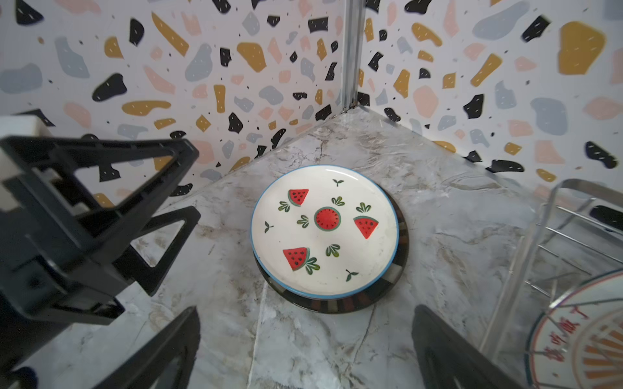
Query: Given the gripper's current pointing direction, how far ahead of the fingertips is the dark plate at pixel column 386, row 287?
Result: 0.125m
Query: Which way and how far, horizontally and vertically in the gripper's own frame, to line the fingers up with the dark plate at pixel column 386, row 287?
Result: 0.099m to the right, 0.127m down
